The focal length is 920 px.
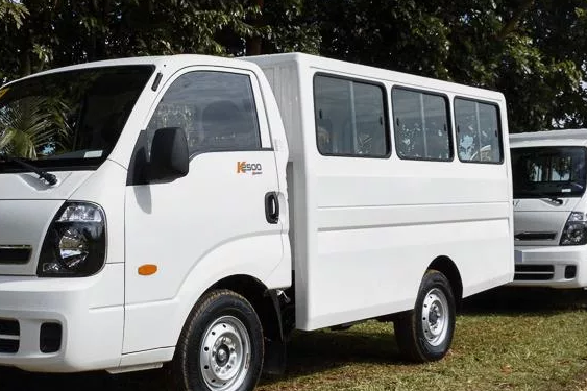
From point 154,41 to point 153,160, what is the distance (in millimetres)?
6959

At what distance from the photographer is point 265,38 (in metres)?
13.6

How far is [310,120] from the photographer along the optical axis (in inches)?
251

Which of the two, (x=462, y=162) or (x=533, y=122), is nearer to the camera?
(x=462, y=162)

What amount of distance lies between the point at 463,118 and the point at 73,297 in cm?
464

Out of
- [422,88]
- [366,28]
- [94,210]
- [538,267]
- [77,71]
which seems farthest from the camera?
[366,28]

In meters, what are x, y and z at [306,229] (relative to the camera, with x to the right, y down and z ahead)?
(0.09, 0.24, 6.29)

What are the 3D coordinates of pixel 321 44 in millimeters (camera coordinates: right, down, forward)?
(460, -2469, 15070)

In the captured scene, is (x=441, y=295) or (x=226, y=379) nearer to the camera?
(x=226, y=379)

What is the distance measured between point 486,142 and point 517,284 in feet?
8.93

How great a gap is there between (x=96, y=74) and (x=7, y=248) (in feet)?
4.67

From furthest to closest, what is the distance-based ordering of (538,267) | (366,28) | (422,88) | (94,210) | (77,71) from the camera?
(366,28) → (538,267) → (422,88) → (77,71) → (94,210)

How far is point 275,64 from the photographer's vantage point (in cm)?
641

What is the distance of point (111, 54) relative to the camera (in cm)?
1258

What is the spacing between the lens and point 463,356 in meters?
8.24

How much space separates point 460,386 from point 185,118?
2966 mm

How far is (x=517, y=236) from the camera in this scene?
36.3 feet

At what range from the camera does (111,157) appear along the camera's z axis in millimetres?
5260

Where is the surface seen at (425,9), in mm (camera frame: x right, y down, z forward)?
(2200, -3081, 15345)

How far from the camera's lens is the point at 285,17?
1415cm

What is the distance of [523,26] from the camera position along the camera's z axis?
1943 cm

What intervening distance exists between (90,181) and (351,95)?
2.45 meters

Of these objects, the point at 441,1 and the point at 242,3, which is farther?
the point at 441,1
